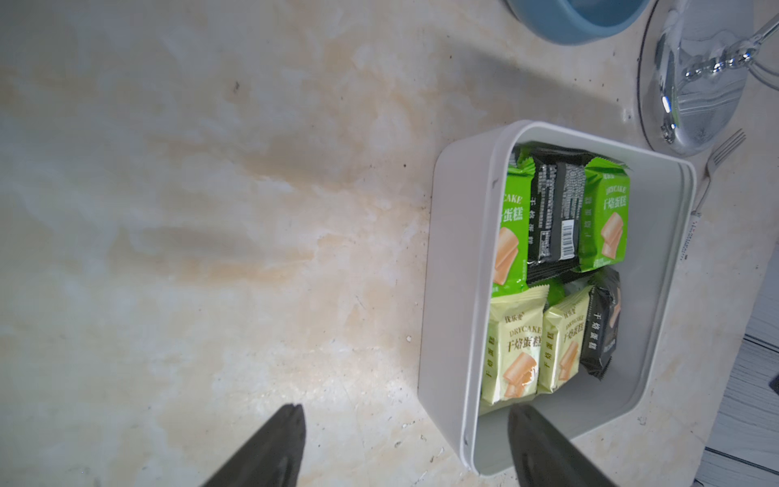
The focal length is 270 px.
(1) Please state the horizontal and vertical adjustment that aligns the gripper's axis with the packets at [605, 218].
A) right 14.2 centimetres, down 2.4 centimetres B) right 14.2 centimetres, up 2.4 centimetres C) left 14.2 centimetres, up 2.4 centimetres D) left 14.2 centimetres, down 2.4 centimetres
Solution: B
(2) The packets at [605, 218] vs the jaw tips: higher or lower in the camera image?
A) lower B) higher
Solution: B
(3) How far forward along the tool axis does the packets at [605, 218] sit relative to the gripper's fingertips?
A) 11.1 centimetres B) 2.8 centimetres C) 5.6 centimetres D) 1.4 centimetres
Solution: A
